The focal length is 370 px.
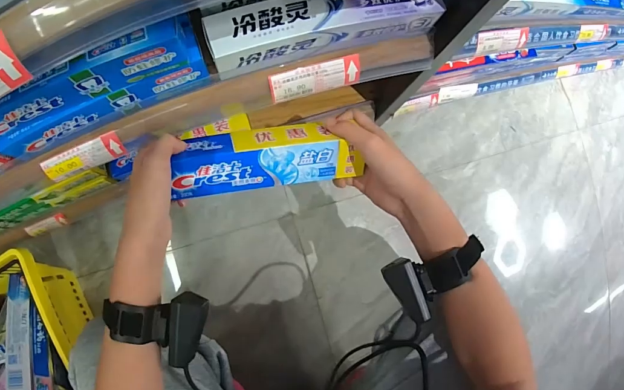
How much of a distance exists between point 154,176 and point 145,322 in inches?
5.16

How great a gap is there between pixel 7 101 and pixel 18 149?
0.076 m

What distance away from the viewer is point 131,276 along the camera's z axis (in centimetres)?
28.8

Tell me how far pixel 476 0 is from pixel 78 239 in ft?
2.435

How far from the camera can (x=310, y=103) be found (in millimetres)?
588

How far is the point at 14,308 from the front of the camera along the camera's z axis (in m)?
0.434

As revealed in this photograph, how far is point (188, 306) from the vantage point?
0.304m

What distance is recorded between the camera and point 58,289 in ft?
1.676

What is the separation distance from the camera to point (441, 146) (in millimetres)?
735

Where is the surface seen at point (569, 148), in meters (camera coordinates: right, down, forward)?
(0.666, -0.130, 0.782)

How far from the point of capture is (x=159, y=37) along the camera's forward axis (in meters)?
0.234

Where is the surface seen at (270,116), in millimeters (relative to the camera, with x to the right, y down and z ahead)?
(-63, -125, 581)

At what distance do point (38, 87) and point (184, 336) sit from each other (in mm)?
249

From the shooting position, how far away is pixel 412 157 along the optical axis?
724 mm

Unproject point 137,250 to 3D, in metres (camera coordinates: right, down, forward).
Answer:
(-0.149, 0.046, 0.292)

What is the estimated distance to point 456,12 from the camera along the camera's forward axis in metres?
0.318
